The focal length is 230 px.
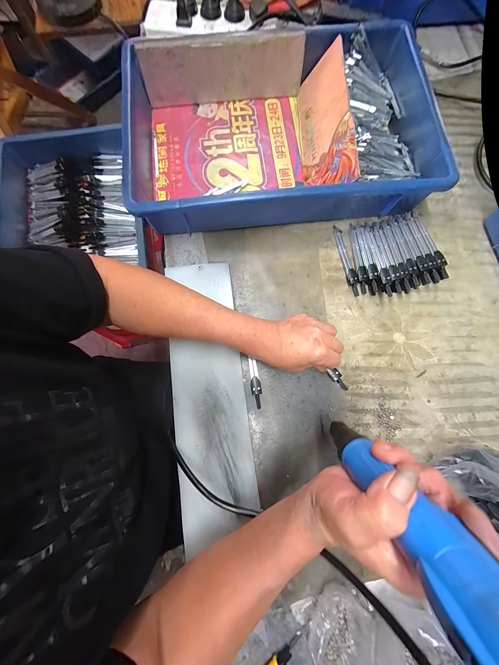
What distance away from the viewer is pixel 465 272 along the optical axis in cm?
34.6

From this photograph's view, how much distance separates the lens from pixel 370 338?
32.8 centimetres

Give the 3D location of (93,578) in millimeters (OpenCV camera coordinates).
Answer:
(-115, 181, 170)

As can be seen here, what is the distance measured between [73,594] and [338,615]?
0.28 metres

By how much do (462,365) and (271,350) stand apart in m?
0.28

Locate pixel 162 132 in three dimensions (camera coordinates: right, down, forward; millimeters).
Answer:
(-143, -330, 380)

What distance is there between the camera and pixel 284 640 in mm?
256

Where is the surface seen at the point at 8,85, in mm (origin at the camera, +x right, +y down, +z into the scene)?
(-757, -777, 724)

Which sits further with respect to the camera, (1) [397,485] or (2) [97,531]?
(2) [97,531]

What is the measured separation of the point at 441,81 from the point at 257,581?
74.4 centimetres

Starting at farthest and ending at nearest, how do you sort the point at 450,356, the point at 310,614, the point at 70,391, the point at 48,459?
the point at 450,356 > the point at 310,614 > the point at 70,391 > the point at 48,459

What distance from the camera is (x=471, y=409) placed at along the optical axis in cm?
31.0

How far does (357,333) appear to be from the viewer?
33.1 cm

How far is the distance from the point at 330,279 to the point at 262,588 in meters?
0.35

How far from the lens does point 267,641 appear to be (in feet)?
0.84

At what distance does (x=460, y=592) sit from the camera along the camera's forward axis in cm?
10.1

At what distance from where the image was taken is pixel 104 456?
0.21 m

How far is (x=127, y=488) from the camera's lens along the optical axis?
0.740ft

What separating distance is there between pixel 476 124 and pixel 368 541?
2.028ft

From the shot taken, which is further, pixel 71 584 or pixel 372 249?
pixel 372 249

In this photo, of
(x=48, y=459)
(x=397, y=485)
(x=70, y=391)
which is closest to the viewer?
(x=397, y=485)

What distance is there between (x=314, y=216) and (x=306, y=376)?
0.24 metres
